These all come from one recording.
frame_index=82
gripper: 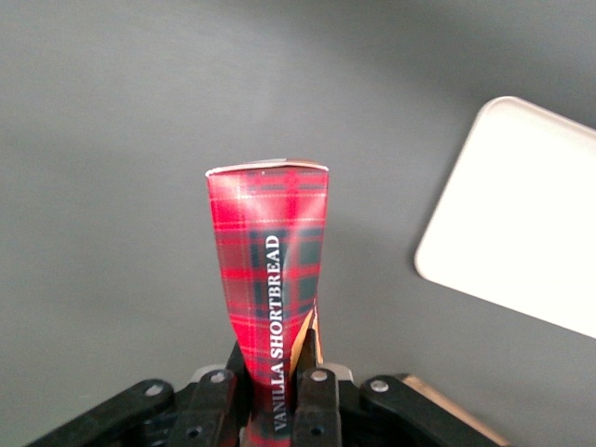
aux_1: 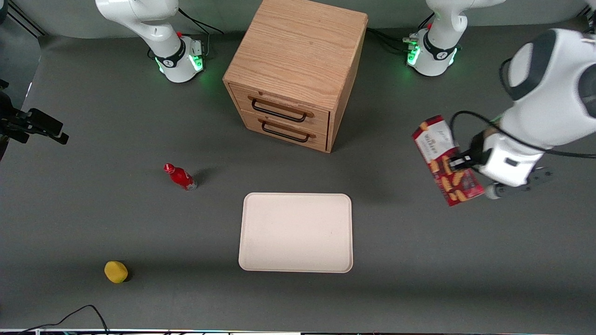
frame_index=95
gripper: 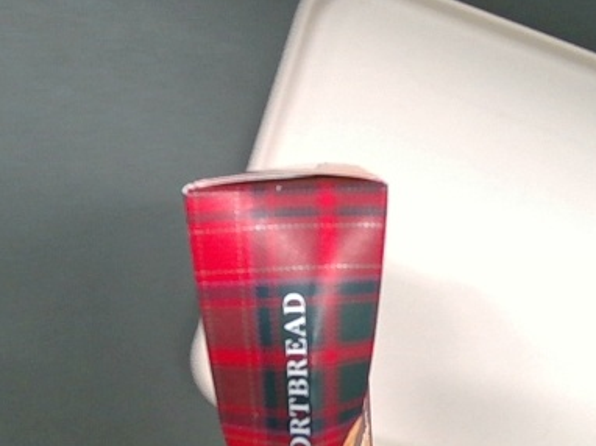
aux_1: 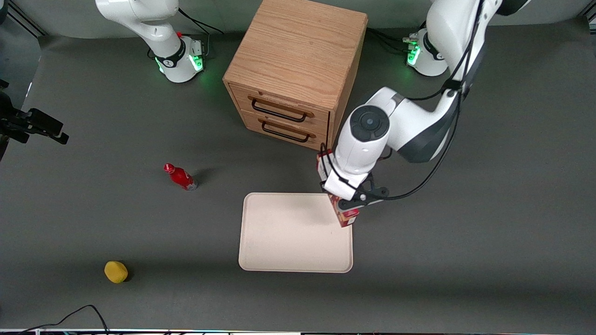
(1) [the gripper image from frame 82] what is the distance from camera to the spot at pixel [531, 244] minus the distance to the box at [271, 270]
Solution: About 392 millimetres
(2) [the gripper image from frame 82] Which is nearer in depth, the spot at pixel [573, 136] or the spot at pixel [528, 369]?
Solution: The spot at pixel [573, 136]
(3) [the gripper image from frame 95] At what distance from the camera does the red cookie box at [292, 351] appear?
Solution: About 125 millimetres
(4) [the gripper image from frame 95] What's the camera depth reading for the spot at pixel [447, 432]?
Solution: About 362 millimetres
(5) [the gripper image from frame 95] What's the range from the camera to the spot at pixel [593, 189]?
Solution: About 365 millimetres
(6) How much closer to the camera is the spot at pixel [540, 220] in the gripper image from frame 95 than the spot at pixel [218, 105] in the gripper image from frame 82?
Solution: 99 millimetres
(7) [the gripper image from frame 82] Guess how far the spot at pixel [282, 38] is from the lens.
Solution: About 448 millimetres
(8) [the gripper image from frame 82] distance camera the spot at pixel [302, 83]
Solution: About 461 millimetres
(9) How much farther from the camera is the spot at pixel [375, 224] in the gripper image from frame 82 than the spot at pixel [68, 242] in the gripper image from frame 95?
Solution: 146 millimetres
